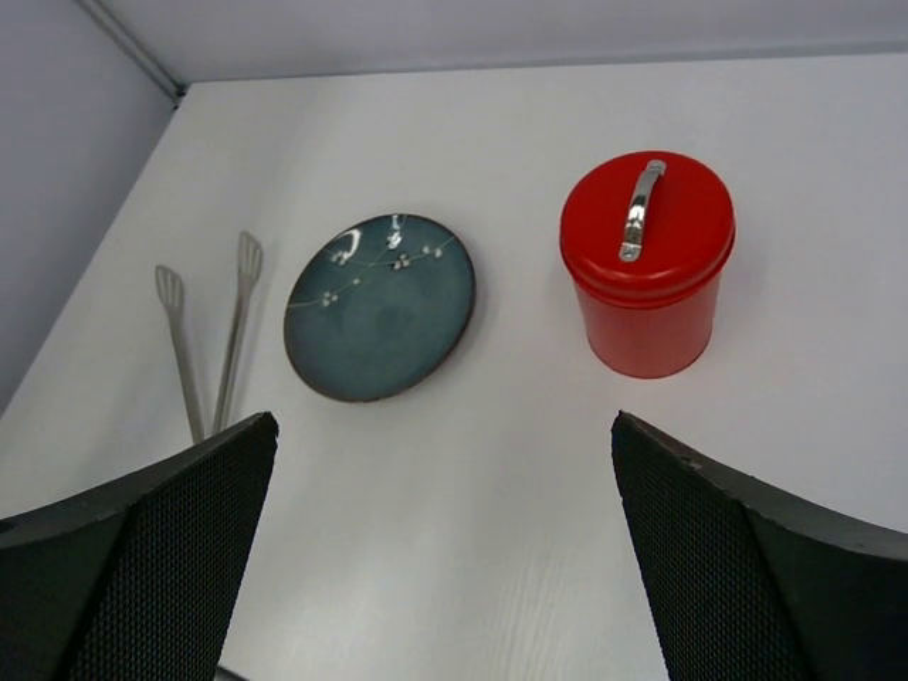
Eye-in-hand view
Quick check: the lid @ x=647, y=220 or the dark blue plate @ x=379, y=308, which is closer to the claw? Answer: lid
How far is it, along the gripper's heading, from the fingertips to the handle @ x=632, y=247, in millimetres? Leave out the unit. Answer: 180
Relative to the gripper, is the handle @ x=632, y=247 on the left? (Y/N) Answer: N
